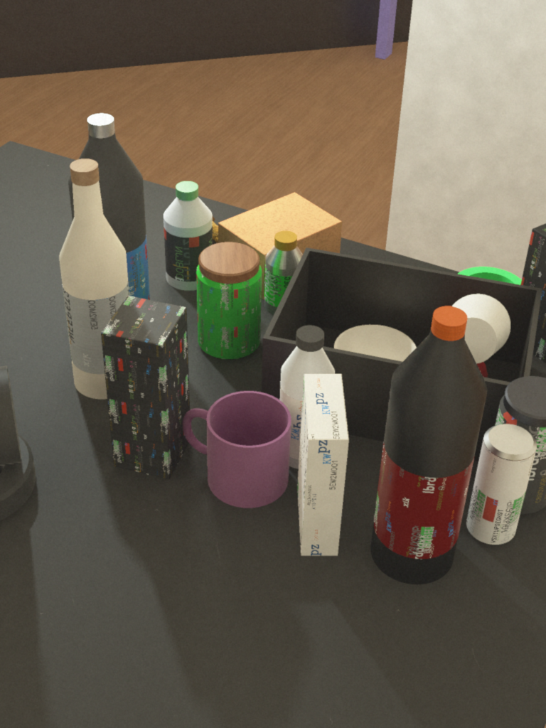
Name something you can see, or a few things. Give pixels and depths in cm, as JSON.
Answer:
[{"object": "cup", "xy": [484, 325], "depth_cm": 118.7}, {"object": "box", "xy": [322, 463], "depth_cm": 102.9}]

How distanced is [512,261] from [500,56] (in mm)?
508

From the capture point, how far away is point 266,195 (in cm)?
353.2

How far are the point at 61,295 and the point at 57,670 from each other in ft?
2.02

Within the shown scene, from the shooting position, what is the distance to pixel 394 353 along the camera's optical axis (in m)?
1.36

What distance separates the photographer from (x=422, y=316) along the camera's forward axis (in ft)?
4.48

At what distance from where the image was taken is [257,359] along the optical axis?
4.492 feet

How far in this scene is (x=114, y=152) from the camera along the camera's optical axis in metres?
1.22

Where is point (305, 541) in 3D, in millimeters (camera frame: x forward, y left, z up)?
(1099, -34, -185)

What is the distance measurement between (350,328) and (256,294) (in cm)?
13.2

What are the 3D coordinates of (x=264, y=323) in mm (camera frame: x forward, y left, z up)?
(1429, 11, 54)

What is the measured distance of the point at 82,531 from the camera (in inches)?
44.61

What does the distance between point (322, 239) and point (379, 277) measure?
0.17 metres

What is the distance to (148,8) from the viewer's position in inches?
164.77

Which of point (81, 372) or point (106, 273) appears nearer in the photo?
point (106, 273)

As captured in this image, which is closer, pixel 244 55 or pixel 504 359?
pixel 504 359

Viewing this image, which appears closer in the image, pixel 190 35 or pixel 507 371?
pixel 507 371

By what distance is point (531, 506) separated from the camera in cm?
115.5
